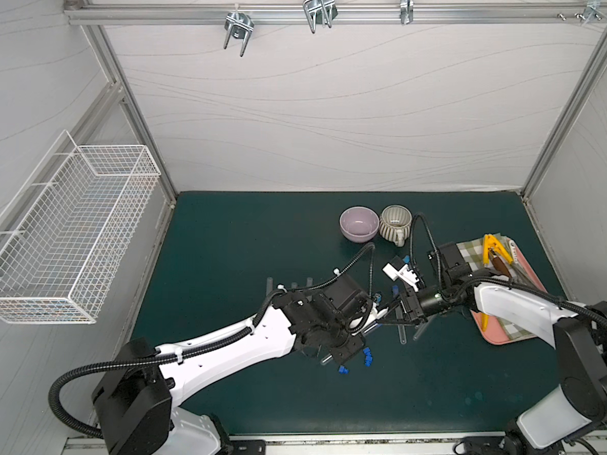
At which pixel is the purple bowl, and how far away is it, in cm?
(359, 224), 112.0 cm
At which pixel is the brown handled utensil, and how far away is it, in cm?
(500, 266), 103.9 cm
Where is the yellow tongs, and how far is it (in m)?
(489, 242), 1.066 m
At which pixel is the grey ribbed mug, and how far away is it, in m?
(396, 221), 1.070 m
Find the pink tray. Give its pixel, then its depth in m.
(498, 254), 1.060 m
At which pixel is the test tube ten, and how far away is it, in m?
(420, 326), 0.927 m
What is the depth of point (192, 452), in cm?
59.1
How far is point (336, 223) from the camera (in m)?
1.08
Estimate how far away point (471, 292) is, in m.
0.66
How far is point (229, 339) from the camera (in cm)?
48.0
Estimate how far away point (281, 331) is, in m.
0.53
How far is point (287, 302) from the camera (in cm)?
56.9
